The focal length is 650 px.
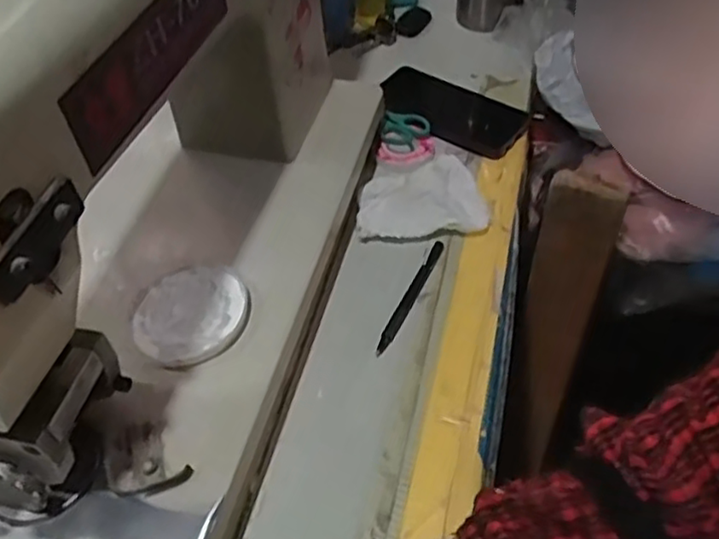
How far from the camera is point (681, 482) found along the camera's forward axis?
306 millimetres

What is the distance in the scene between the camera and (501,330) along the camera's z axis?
0.520 m

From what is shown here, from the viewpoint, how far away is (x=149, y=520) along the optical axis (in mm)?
386

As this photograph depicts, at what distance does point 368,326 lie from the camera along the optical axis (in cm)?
53.4

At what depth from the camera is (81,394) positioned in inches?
14.63

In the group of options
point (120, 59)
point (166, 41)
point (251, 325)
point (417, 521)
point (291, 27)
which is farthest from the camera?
point (291, 27)

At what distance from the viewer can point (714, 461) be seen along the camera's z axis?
0.310 meters

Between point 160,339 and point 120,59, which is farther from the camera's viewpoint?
point 160,339

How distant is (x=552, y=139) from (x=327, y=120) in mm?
314

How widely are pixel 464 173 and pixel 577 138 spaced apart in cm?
22.2

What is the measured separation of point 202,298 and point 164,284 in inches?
1.30

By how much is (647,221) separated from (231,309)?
0.456 metres

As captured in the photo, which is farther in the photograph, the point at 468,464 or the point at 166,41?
the point at 468,464

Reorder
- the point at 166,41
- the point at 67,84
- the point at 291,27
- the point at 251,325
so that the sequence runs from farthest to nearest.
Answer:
the point at 291,27
the point at 251,325
the point at 166,41
the point at 67,84

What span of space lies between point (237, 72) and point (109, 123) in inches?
8.29

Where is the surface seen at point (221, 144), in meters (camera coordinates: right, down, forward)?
(-0.123, -0.111, 0.586)

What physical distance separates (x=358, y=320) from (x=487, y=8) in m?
0.473

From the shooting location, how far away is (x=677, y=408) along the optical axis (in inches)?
13.18

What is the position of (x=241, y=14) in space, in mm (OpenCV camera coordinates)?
(-85, -184, 477)

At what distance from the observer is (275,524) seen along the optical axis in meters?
0.430

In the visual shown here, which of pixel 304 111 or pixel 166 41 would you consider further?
pixel 304 111

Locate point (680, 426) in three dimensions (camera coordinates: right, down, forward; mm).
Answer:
(164, 81, 329)

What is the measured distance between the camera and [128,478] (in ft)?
1.318
